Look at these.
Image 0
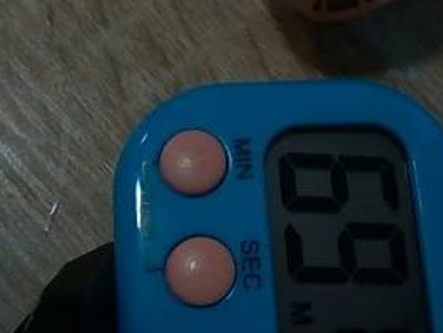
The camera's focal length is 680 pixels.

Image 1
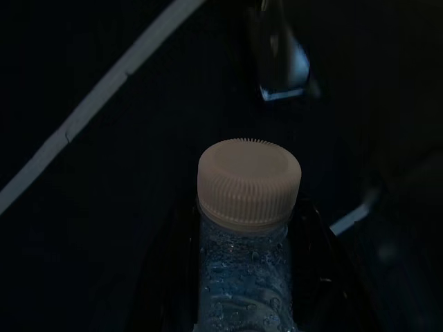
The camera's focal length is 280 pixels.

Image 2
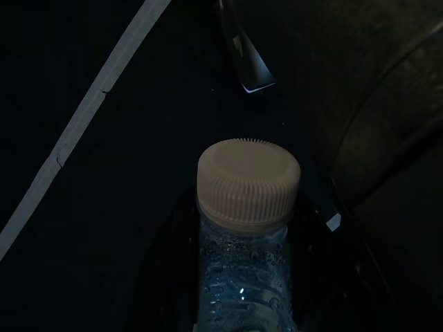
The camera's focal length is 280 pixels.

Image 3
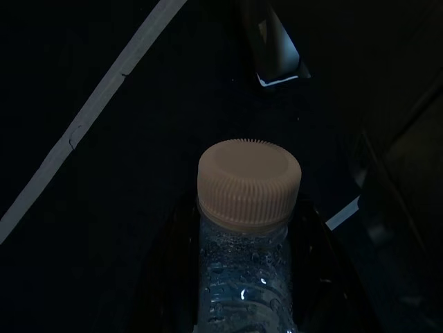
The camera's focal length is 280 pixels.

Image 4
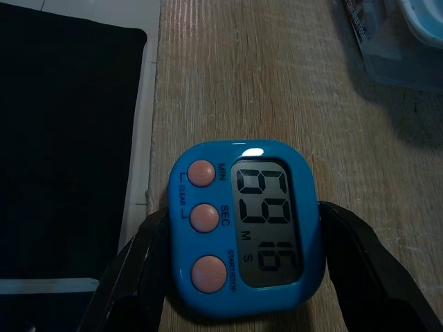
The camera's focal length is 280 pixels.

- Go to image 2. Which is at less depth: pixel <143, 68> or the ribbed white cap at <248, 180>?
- the ribbed white cap at <248, 180>
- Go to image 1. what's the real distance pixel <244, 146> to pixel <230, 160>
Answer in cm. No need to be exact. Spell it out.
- one centimetre
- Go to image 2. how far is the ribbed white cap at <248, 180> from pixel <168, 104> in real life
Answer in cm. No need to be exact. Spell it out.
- thirty-four centimetres
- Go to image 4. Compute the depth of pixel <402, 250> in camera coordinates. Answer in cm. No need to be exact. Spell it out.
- thirteen centimetres
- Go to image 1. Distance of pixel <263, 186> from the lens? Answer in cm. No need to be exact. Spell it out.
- seven centimetres
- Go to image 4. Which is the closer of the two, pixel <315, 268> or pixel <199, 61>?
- pixel <315, 268>
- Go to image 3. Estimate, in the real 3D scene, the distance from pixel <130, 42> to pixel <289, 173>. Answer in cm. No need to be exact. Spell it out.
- forty centimetres
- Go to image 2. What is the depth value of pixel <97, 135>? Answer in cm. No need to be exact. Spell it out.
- forty centimetres
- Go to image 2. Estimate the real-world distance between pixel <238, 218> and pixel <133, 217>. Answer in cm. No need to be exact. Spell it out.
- thirty-seven centimetres
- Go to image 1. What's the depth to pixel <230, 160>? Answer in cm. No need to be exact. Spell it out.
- eight centimetres
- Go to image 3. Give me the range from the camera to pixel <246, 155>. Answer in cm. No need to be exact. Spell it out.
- eight centimetres
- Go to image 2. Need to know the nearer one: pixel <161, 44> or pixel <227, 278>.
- pixel <227, 278>
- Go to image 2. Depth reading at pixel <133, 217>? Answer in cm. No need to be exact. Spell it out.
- forty-one centimetres
